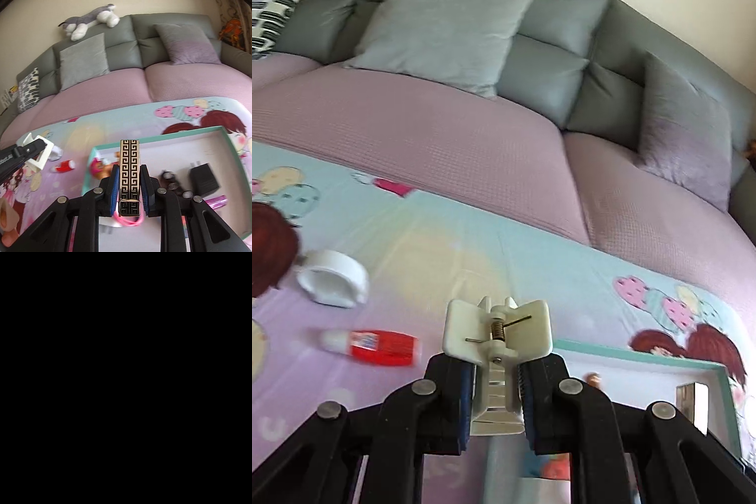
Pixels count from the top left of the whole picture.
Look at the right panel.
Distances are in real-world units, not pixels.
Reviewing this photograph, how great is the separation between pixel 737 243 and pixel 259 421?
1.026 meters

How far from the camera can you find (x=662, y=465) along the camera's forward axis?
4.7cm

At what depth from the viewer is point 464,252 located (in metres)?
0.319

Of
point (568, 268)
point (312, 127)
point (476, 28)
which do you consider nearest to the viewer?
point (568, 268)

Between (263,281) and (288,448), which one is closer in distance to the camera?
(288,448)

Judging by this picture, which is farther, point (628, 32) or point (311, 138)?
point (628, 32)

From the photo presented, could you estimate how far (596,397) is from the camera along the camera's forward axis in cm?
7.1

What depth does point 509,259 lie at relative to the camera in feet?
1.108

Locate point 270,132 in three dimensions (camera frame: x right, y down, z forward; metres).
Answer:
(-0.375, -0.195, 0.360)

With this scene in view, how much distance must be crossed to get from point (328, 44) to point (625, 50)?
0.968 m

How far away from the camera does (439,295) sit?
0.896 feet

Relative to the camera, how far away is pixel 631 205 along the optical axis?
1.864 feet

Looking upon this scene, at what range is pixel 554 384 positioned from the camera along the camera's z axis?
81 mm

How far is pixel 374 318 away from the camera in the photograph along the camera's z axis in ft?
0.770

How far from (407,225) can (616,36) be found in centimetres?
95.0

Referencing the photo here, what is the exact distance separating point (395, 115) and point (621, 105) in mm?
669

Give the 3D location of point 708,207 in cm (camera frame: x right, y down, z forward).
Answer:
(62.8, -13.4, 78.1)
